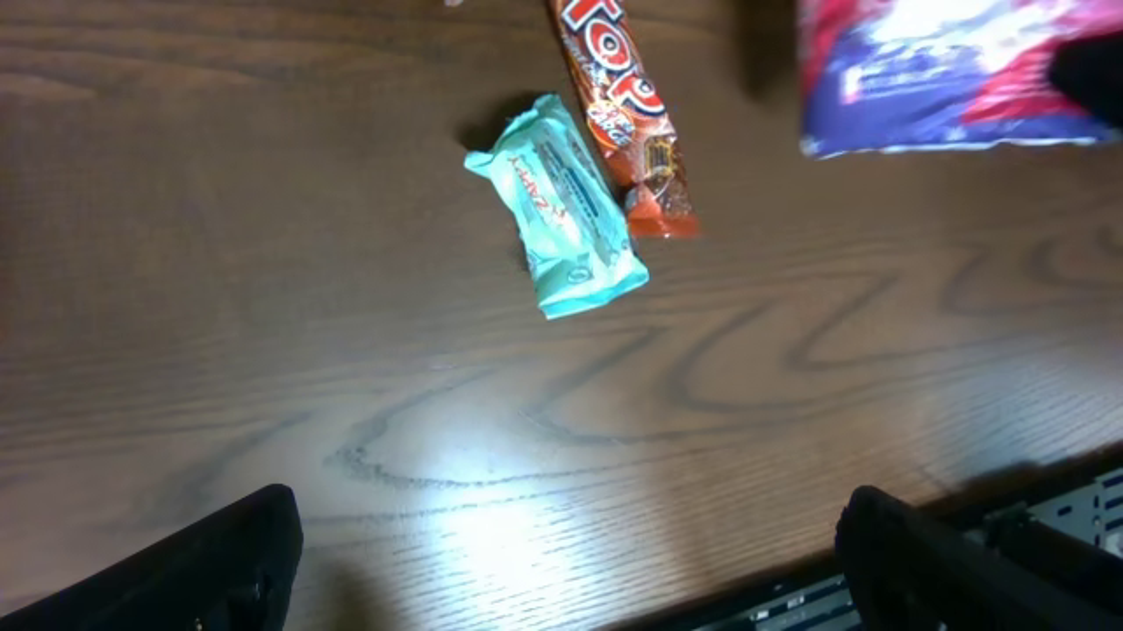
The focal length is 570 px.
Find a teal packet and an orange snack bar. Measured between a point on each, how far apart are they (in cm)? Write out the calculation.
Teal packet: pixel (586, 265), depth ≈ 31.7 cm
Orange snack bar: pixel (625, 111), depth ≈ 33.3 cm
Gap across the image ≈ 9.5 cm
Depth gap = 33.3 − 31.7 = 1.6 cm
Distance = √(gap across the image² + depth gap²) = √(9.5² + 1.6²) = 9.6 cm
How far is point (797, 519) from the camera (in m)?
0.426
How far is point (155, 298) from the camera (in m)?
0.300
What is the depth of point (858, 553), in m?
0.090
